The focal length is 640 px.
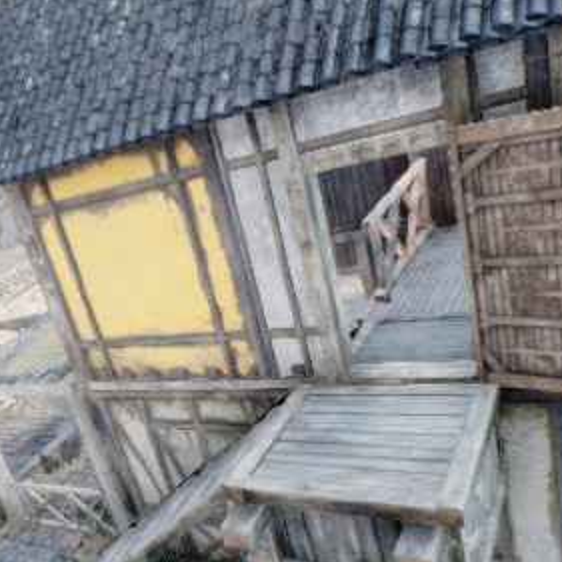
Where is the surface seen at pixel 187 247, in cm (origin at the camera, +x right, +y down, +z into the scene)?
(-103, -34, 685)

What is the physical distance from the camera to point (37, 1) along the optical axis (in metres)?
8.10

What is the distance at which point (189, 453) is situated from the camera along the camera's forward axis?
26.0 ft

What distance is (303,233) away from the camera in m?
6.25

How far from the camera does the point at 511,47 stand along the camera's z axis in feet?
17.3

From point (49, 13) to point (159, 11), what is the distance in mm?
2060

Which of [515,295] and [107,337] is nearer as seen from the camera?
[515,295]

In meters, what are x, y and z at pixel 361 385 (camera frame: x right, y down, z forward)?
(0.75, 1.07, 6.62)

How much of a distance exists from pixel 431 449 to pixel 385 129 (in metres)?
2.60

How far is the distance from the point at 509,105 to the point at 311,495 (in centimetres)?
323

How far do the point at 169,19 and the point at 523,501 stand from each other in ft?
18.6

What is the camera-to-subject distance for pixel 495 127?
5.26m

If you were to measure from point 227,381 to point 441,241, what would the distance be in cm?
481

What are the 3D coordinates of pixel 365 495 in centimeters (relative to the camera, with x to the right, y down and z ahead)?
(61, 162, 486)

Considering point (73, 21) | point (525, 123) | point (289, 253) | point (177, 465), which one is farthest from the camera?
point (177, 465)

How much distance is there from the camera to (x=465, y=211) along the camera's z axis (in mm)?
5608

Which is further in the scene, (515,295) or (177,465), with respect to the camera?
(177,465)

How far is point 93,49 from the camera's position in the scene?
6946mm

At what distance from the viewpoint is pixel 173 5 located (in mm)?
6488

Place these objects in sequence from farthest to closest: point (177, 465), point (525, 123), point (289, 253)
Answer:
point (177, 465) > point (289, 253) > point (525, 123)

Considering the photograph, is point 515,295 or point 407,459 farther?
point 515,295

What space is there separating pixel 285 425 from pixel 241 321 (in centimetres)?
136

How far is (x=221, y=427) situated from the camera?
24.7 feet
